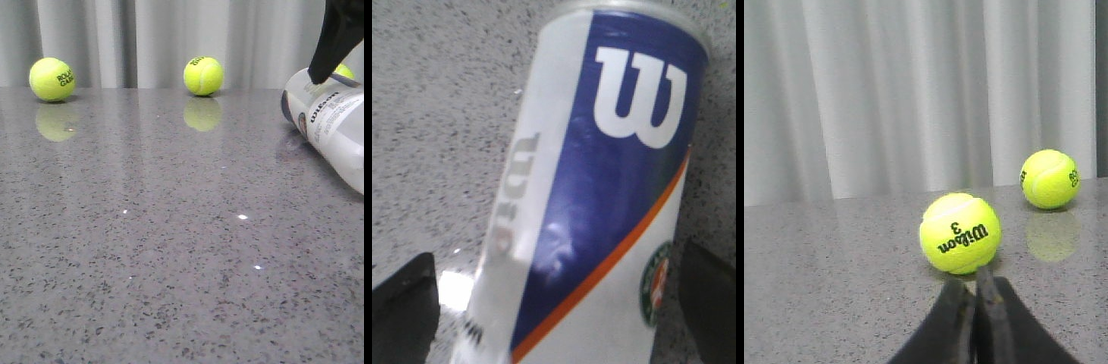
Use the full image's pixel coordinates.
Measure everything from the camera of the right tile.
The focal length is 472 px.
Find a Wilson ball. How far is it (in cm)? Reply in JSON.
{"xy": [960, 233], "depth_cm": 37.1}
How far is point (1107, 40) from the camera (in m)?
0.64
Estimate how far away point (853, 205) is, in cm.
64.6
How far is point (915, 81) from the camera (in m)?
0.63
